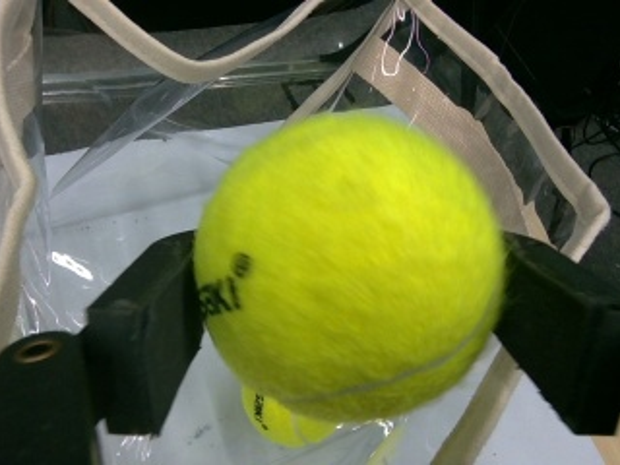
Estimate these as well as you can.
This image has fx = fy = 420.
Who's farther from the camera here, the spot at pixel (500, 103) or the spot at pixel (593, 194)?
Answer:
spot at pixel (500, 103)
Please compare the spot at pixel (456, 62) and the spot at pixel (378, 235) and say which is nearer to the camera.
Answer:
spot at pixel (378, 235)
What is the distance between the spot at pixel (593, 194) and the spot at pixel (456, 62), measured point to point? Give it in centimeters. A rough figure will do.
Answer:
13
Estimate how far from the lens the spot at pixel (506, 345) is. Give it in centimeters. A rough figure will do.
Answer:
9
